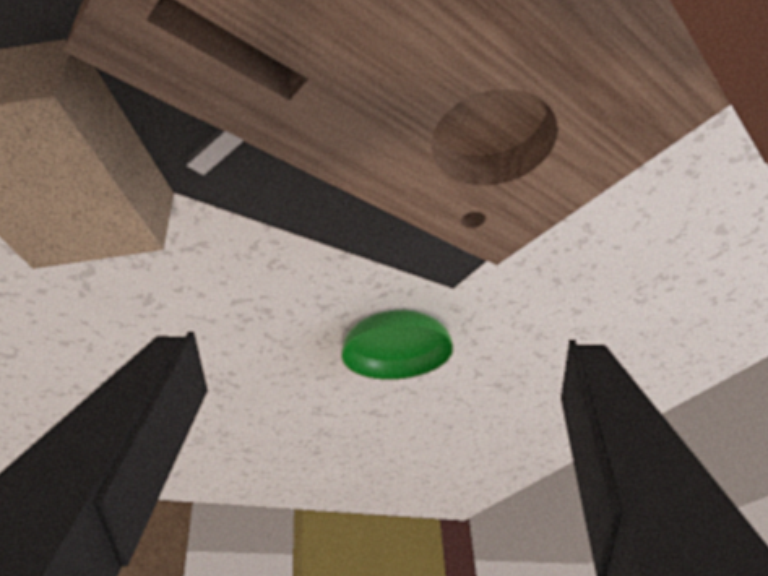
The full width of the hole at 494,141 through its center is 5.2 centimetres.
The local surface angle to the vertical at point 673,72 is 90 deg.
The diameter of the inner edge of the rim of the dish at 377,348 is 7.7 centimetres.
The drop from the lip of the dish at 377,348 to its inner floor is 1.3 centimetres.
